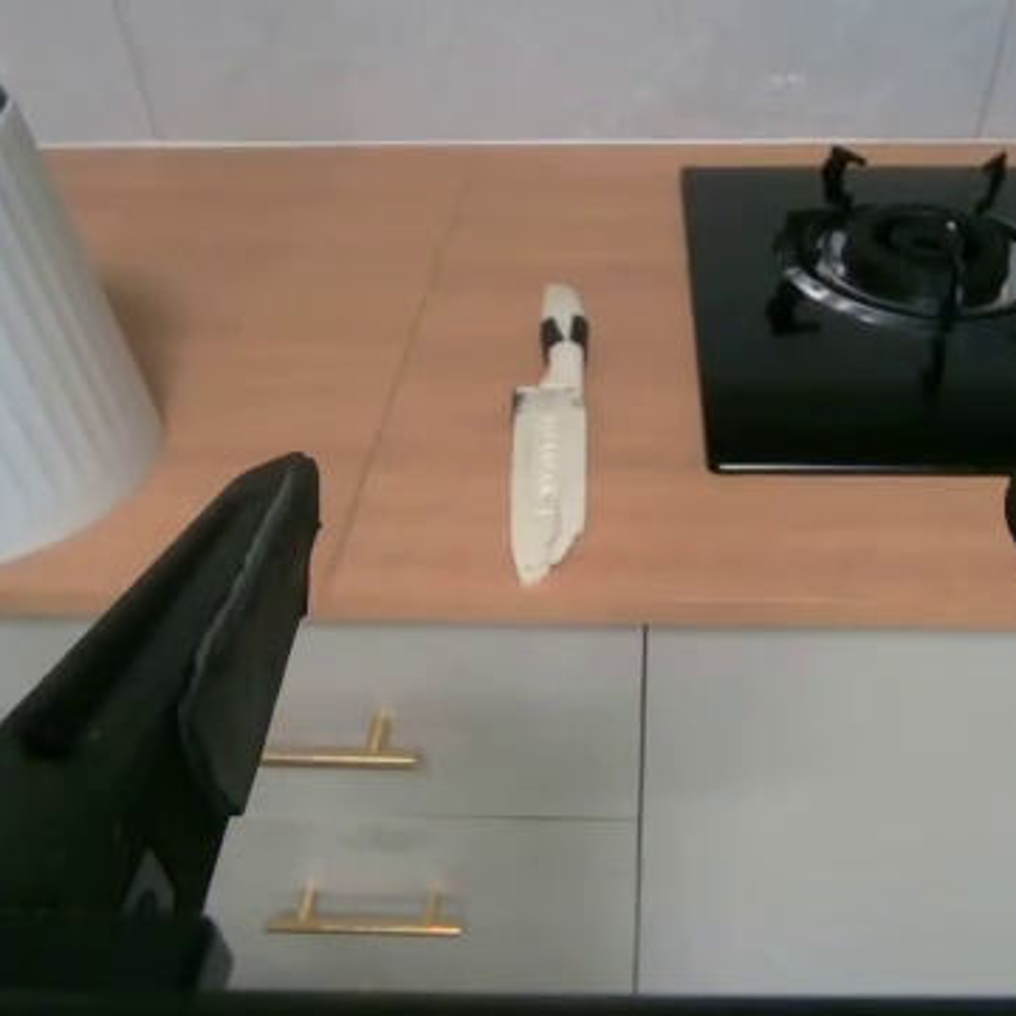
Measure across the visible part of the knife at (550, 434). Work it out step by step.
Actual size ≈ 4.4 cm
Edge pixels: (512, 434), (588, 434)
Size in pixels = 588 - 512 = 76 px
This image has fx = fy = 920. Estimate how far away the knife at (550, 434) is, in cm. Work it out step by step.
Depth = focal length · actual size / size in pixels = 920 · 4.4 / 76 = 53.3 cm
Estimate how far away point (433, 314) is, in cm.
63.8
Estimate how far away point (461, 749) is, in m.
0.588
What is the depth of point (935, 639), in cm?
48.0
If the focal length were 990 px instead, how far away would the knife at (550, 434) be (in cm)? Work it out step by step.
Depth = focal length · actual size / size in pixels = 990 · 4.4 / 76 = 57.3 cm
